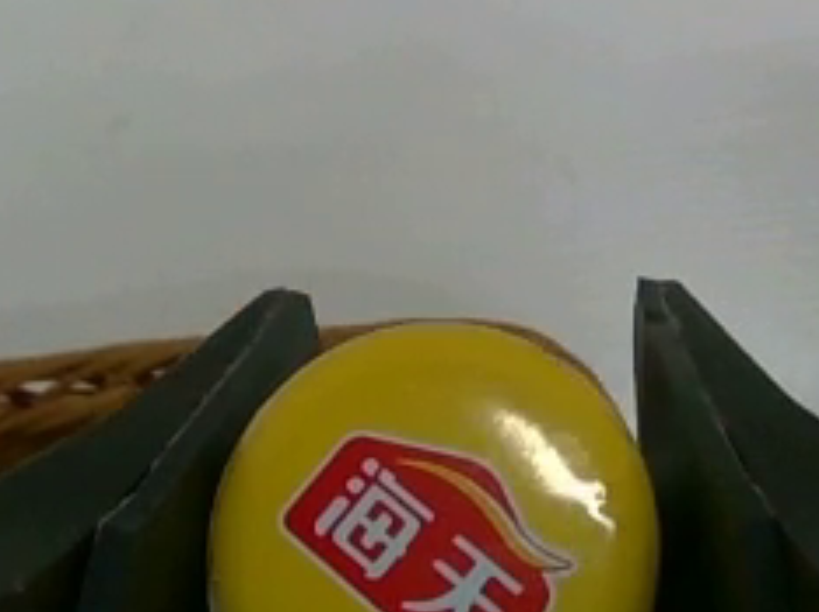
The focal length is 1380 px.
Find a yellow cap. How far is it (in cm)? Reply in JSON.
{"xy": [428, 557], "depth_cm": 9.3}
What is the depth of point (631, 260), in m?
0.38
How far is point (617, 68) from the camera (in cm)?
41.3
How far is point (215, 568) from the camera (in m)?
0.09
